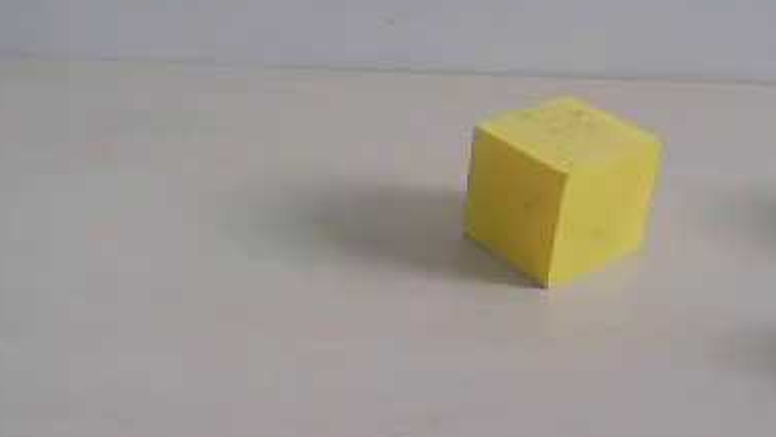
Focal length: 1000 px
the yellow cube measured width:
8.4 cm
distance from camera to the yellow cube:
42.3 cm
